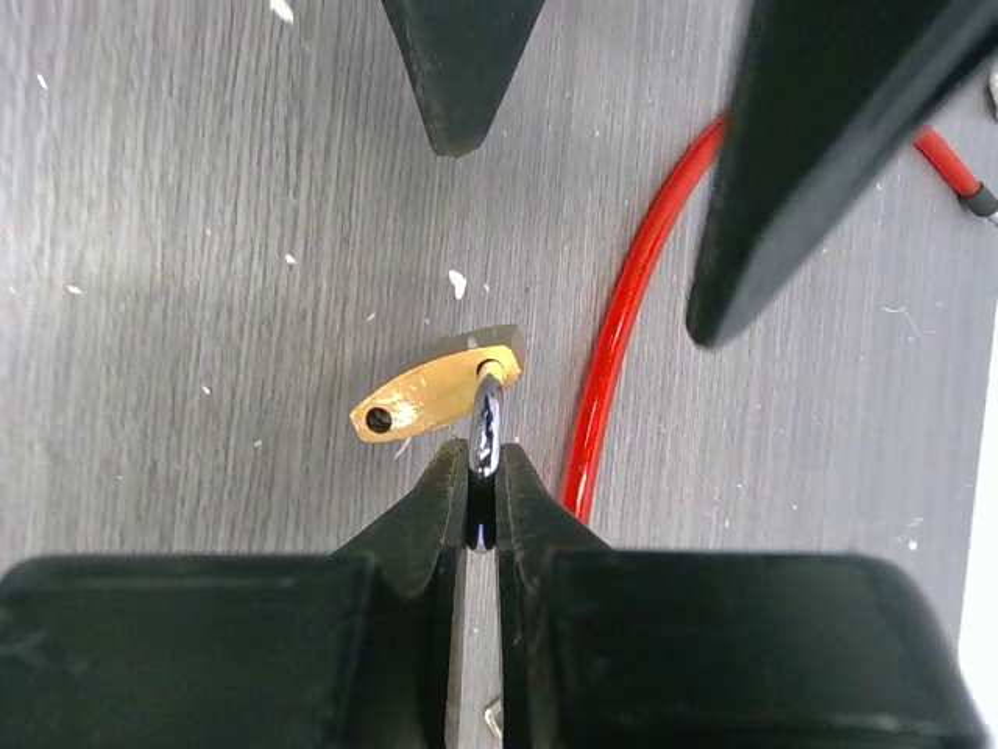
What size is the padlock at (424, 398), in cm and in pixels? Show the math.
True size ≈ 5.2 cm
Endpoints: (361, 441), (519, 334)
Apparent size = √((519 - 361)² + (441 - 334)²) = 191 px
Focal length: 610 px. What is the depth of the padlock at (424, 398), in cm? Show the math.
Depth = focal length · true size / apparent size = 610 · 5.2 / 191 = 16.6 cm
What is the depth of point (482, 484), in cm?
11.8
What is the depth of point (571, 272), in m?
0.264
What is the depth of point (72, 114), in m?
0.167
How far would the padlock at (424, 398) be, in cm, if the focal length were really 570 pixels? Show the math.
Depth = focal length · true size / apparent size = 570 · 5.2 / 191 = 15.5 cm
